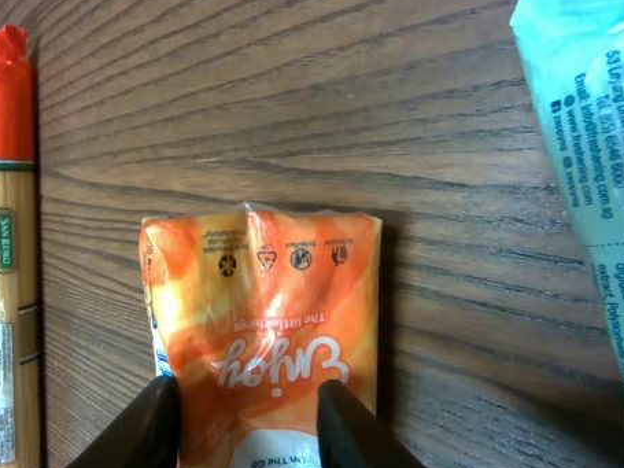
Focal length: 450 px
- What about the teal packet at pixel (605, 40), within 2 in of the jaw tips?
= No.
